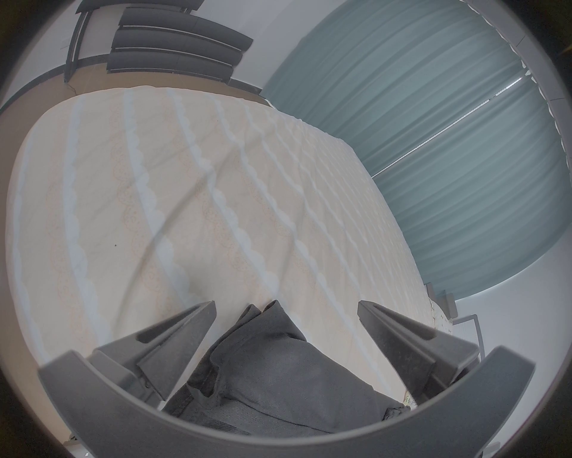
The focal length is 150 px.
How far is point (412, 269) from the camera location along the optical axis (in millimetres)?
797

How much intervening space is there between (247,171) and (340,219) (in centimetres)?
23.7

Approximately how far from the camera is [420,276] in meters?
0.991

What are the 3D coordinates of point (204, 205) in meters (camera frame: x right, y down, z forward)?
(-0.088, -0.025, 0.156)

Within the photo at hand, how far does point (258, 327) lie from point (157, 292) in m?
0.094

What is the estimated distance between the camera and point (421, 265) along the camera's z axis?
1283mm

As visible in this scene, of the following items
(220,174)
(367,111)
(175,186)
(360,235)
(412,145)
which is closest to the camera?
(175,186)

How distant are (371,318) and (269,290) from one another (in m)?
0.113

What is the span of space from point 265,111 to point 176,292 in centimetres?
44.0

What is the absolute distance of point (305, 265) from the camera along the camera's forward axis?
217 mm

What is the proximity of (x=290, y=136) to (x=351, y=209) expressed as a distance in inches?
10.84

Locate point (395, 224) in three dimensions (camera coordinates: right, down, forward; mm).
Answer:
(772, -30, 944)

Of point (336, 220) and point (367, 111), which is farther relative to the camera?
point (367, 111)

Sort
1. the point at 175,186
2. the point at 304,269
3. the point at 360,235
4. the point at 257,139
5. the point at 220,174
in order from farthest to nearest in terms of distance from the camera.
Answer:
the point at 360,235 → the point at 257,139 → the point at 304,269 → the point at 220,174 → the point at 175,186

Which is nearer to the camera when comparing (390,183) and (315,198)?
(315,198)

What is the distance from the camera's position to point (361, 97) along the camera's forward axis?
1.088 metres

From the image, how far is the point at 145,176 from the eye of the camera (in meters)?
0.121

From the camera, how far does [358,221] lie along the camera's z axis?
17.04 inches

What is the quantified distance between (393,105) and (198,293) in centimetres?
175.8

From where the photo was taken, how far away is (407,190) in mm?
1155

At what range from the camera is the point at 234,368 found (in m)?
0.096

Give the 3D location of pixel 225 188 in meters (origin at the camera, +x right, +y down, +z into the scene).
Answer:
(-0.076, -0.051, 0.184)

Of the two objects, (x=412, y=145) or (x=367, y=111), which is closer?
(x=412, y=145)
